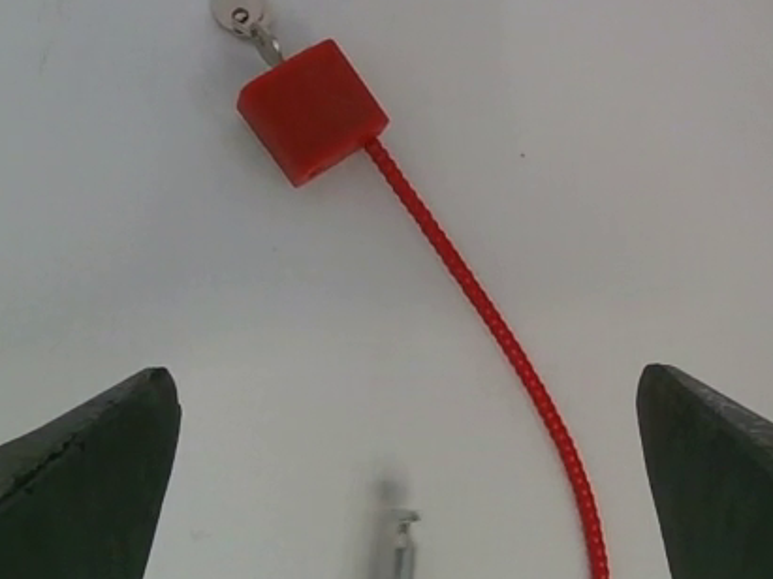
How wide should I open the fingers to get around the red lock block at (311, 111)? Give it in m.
0.034
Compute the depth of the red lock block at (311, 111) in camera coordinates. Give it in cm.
23.2
